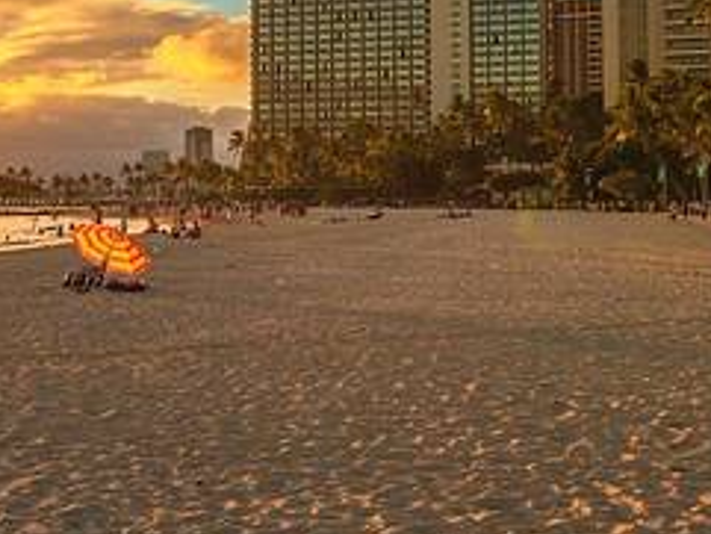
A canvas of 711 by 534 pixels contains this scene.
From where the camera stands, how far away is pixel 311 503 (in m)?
8.66

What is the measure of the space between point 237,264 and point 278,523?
29.5 meters

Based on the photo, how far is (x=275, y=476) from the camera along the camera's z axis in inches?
372

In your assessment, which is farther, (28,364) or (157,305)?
(157,305)

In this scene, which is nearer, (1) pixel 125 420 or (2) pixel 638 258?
(1) pixel 125 420

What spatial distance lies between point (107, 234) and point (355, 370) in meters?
13.9

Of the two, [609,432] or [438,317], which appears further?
[438,317]

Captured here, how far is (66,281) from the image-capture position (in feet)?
90.9

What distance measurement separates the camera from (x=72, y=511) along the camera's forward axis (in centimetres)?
824

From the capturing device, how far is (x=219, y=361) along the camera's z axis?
15.7 meters

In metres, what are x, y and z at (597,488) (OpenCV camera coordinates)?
(1.52, 1.44, 9.35)

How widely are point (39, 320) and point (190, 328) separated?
2849mm

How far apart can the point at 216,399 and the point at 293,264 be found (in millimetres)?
24196

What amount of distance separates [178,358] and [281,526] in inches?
320

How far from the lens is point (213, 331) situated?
1909 centimetres

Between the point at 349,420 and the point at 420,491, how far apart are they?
2.70m

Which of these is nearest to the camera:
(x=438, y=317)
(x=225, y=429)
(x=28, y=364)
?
(x=225, y=429)

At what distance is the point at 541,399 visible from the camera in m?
13.1

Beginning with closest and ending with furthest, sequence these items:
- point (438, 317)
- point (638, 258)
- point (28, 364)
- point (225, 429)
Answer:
point (225, 429) < point (28, 364) < point (438, 317) < point (638, 258)

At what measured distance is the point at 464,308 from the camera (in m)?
22.7

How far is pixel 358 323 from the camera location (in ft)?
66.3

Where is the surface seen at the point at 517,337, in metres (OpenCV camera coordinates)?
(2.03, 0.90, 18.26)

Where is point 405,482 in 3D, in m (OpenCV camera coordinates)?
(0.30, 1.45, 9.33)
